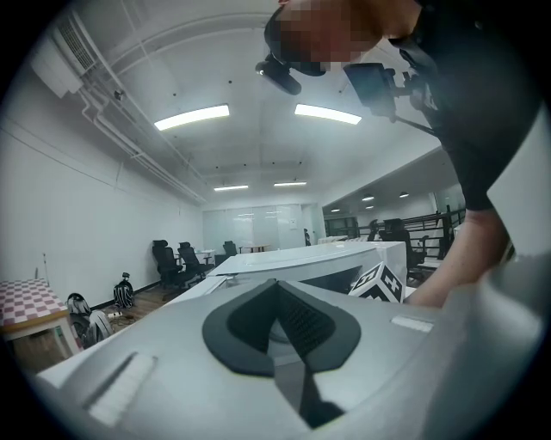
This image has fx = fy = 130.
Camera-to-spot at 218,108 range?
Looks like 1.44 metres.

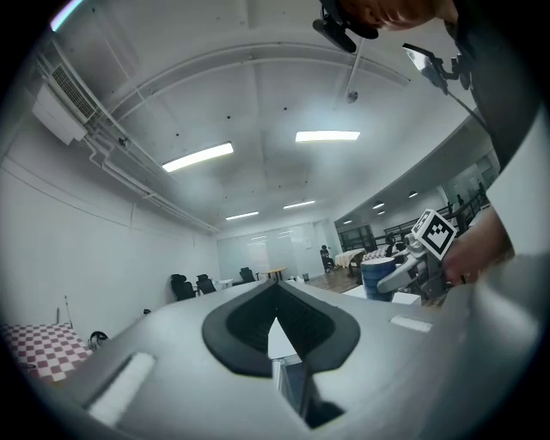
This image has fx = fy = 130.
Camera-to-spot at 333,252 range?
Looks like 5.86 metres.

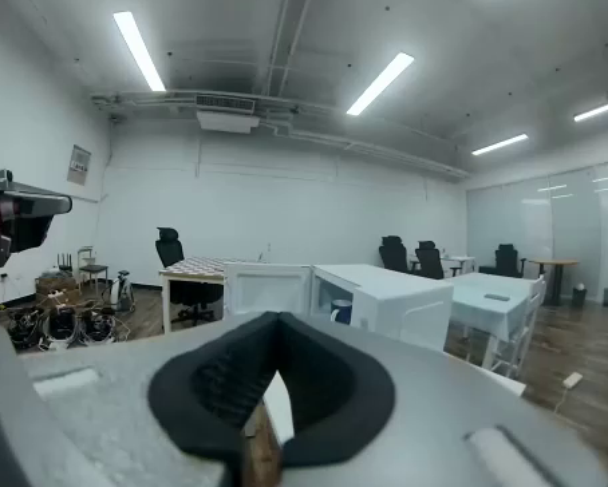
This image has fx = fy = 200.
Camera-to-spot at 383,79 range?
Looks like 1.75 metres.

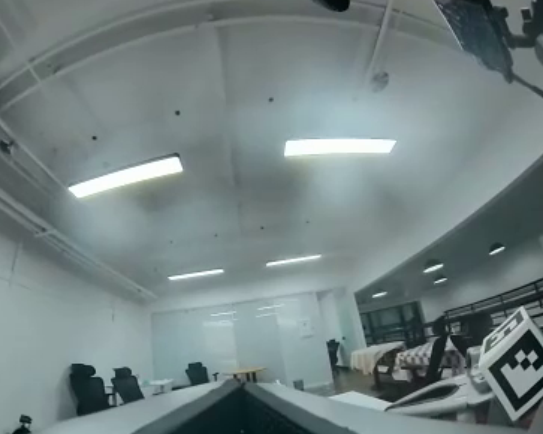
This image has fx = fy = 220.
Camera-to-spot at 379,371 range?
Looks like 3.66 metres.

